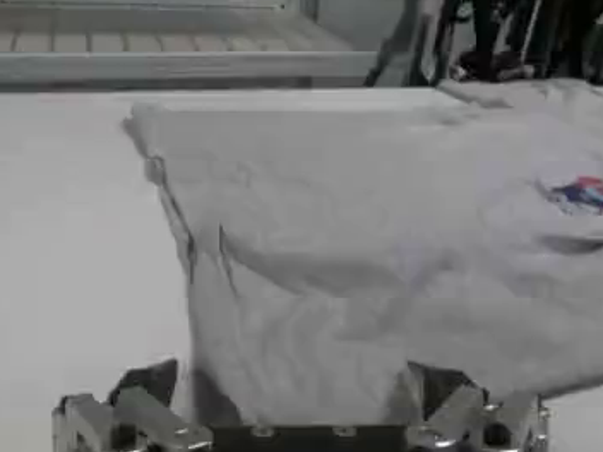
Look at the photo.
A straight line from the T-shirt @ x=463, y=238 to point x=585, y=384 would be 0.116 meters long.
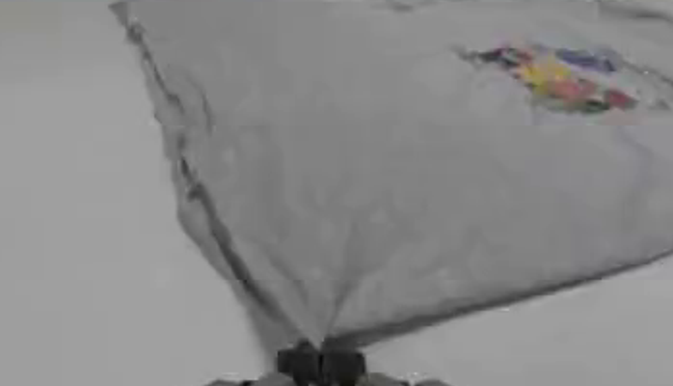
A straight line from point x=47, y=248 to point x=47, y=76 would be 0.225 meters long.
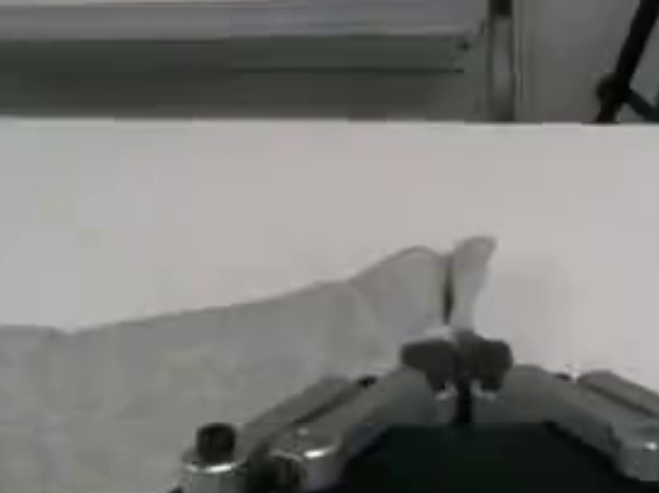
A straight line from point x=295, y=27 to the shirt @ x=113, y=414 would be 0.571 meters long.
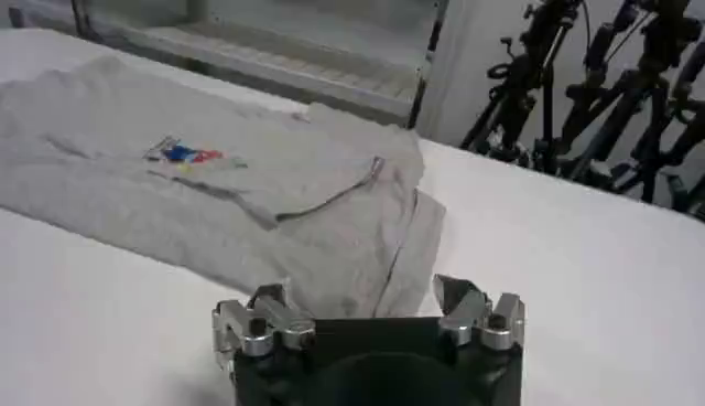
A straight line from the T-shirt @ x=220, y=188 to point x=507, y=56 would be 1.144 meters long.
